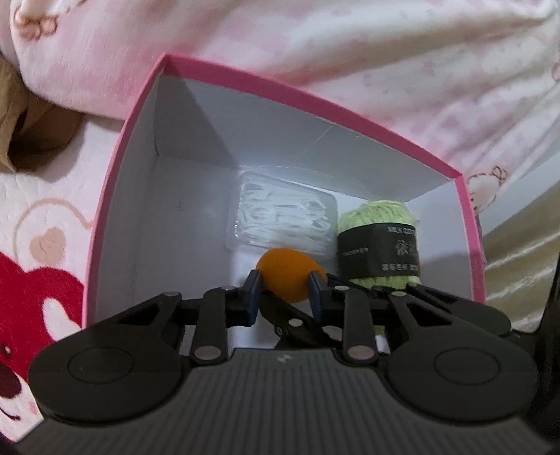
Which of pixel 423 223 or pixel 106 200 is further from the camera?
pixel 423 223

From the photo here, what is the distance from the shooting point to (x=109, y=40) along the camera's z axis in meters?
0.101

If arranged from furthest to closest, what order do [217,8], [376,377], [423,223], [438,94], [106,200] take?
[423,223]
[438,94]
[217,8]
[106,200]
[376,377]

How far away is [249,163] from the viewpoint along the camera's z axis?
22.1cm

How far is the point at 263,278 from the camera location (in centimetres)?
15.5

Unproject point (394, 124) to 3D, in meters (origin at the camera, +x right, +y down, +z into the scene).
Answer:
(0.099, -0.082, 0.208)

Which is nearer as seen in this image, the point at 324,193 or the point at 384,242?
the point at 384,242

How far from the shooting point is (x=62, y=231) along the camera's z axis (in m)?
0.147

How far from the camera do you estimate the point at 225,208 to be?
21.3cm

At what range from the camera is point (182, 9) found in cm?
10.6

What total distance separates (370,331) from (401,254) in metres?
0.136

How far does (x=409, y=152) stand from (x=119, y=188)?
0.679 ft

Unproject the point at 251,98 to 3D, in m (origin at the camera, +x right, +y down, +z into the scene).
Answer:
(-0.019, -0.072, 0.148)

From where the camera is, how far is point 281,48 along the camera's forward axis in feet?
0.468

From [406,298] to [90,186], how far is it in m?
0.225

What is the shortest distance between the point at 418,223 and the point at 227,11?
27.5 cm

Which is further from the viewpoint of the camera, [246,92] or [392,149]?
[392,149]

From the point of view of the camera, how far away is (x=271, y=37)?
136 mm

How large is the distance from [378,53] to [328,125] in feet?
0.225

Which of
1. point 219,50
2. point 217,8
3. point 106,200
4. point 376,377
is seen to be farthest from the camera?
point 219,50

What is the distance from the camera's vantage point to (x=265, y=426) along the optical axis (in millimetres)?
38

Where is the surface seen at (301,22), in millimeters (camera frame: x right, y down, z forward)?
(12, -123, 131)

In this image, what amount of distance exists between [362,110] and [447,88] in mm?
87
